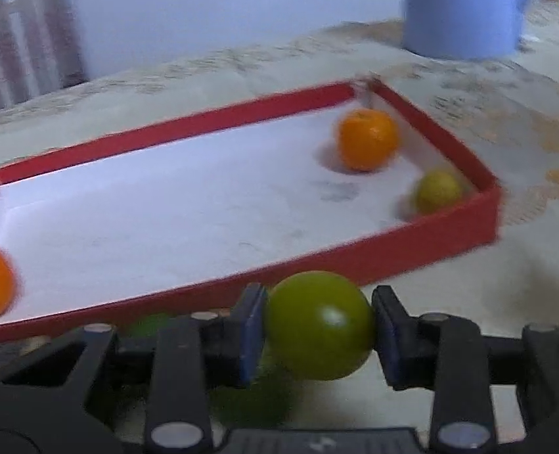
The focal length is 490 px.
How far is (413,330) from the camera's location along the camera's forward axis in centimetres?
10.8

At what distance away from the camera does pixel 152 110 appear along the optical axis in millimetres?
501

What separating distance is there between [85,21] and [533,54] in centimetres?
116.4

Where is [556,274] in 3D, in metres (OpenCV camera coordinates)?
(0.139, 0.027, 0.219)

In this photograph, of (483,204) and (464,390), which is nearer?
(464,390)

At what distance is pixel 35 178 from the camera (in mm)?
356

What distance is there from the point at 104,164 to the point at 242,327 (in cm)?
29.7

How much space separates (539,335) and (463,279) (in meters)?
0.146

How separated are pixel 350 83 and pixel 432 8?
0.212m

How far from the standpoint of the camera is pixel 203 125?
1.233ft

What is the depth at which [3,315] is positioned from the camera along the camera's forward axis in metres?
0.250

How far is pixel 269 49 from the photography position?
642 mm

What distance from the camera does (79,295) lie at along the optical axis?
259mm

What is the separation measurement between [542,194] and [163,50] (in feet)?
3.780

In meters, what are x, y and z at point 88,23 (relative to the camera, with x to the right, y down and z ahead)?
(-0.546, -0.549, 1.210)

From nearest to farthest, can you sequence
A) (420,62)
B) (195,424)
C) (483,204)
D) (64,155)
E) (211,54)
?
(195,424) → (483,204) → (64,155) → (420,62) → (211,54)

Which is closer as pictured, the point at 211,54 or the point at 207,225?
the point at 207,225

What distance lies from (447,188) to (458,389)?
0.652 feet

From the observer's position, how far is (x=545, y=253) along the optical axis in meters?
0.234

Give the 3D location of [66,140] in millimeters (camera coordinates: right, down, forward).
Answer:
(-223, -84, 468)

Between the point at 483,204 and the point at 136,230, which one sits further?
the point at 136,230

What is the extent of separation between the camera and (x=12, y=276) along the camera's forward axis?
254 millimetres

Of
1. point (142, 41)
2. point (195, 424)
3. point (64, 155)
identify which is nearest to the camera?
point (195, 424)
